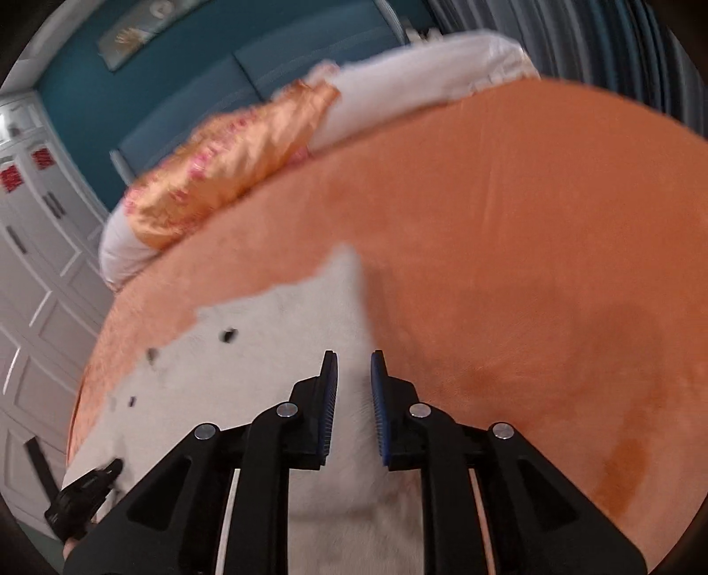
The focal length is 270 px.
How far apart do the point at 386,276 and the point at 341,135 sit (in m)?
0.45

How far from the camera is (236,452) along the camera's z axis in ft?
0.22

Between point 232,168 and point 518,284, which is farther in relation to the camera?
point 232,168

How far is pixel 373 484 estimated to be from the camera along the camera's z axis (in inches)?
4.91

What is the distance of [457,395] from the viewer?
144 mm

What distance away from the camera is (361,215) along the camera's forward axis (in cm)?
31.6

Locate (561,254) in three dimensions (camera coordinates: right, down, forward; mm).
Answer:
(163, -27, 169)

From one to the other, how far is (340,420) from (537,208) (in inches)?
9.75

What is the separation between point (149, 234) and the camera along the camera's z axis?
2.076 feet

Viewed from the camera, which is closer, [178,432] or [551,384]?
[551,384]

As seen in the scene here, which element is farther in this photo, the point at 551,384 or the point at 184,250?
the point at 184,250

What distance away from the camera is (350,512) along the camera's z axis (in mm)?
116

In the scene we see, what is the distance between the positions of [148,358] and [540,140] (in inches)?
25.14

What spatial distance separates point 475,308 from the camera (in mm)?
176

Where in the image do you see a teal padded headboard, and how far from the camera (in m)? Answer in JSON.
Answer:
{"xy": [208, 94], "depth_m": 1.020}

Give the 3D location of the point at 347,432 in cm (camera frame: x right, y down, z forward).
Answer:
(-0.5, 8.7, 14.8)

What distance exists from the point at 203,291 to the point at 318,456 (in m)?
0.38

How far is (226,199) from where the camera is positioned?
618 millimetres
